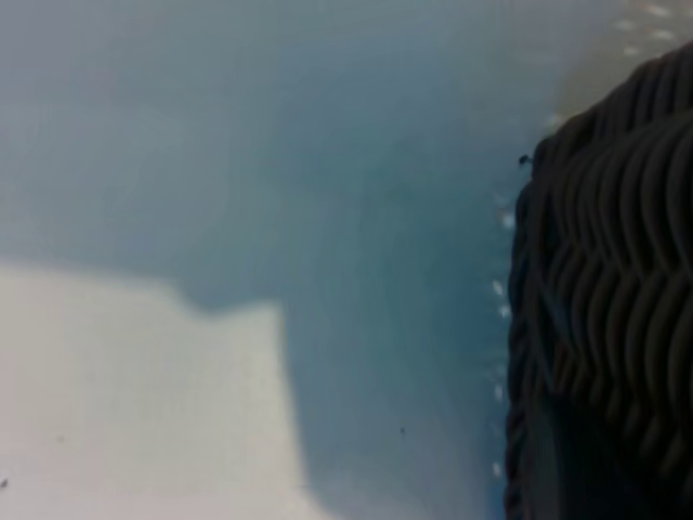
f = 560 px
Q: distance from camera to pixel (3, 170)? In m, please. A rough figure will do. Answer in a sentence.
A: In camera coordinates, pixel (3, 170) has a depth of 0.04 meters.
